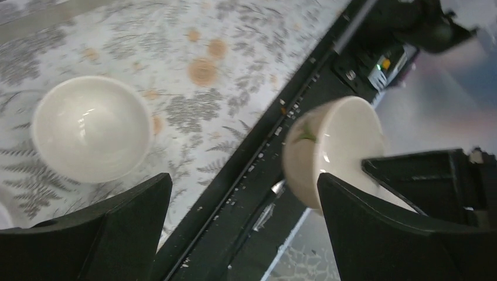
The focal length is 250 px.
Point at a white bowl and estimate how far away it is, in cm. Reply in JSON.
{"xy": [92, 126], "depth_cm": 31.8}
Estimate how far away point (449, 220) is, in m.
0.210
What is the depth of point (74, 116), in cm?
29.9
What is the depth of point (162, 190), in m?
0.131
